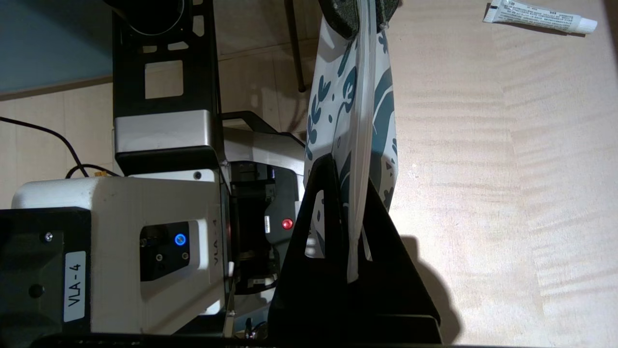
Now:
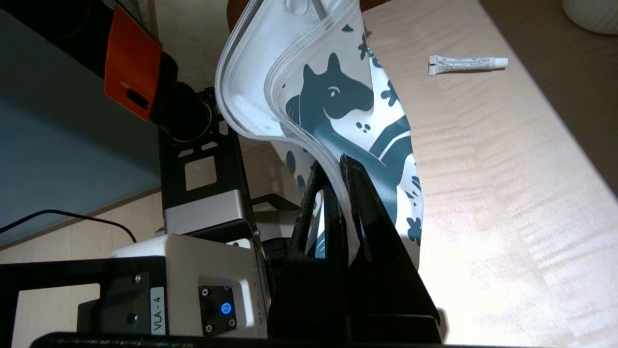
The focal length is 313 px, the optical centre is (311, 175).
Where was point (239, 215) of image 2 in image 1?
[205, 141]
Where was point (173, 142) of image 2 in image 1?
[131, 32]
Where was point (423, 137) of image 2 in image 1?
[453, 109]
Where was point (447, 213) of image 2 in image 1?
[456, 211]
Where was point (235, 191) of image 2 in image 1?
[204, 112]
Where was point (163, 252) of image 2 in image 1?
[89, 204]
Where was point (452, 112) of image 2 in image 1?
[498, 83]
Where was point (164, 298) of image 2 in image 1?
[86, 265]
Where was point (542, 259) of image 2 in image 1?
[548, 286]
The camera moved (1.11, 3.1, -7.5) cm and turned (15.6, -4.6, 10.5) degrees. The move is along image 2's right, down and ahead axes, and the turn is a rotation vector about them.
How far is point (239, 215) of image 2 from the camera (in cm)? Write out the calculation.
In image 1: (205, 141)
Lens distortion: small
Corrected for the turn = (205, 141) rotated by (-15.6, 4.6, -10.5) degrees = (234, 244)
Parallax in y = 244 − 215 = 29 px
Pixels from centre = 244 − 175 = 69 px
Depth = (focal length × move down − pixels from centre × move ahead) / parallax = (313 × 3.1 − 69 × (-7.5)) / 29 = (970.3 − (-517.5)) / 29 = 1487.8 / 29 = 51.3 cm
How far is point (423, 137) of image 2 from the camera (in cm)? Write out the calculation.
In image 1: (453, 109)
Lens distortion: small
Corrected for the turn = (453, 109) rotated by (-15.6, 4.6, -10.5) degrees = (472, 167)
Parallax in x = 472 − 423 = 49 px
Pixels from centre = 472 − 311 = 161 px
Depth = (focal length × move right − pixels from centre × move ahead) / parallax = (313 × 1.11 − 161 × (-7.5)) / 49 = (347.43 − (-1207.5)) / 49 = 1554.93 / 49 = 31.7 cm
